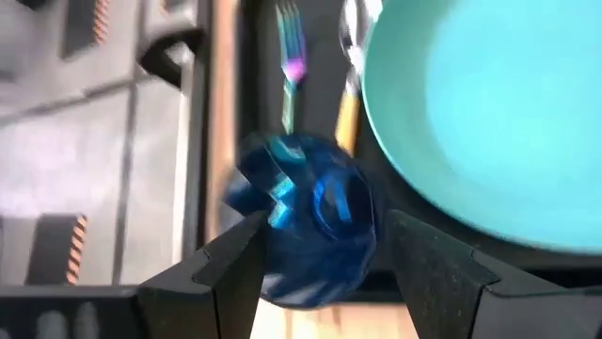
<question>Which one's closer to my fingers, the fork or the tray at pixel (571,269)?</question>
<answer>The tray.</answer>
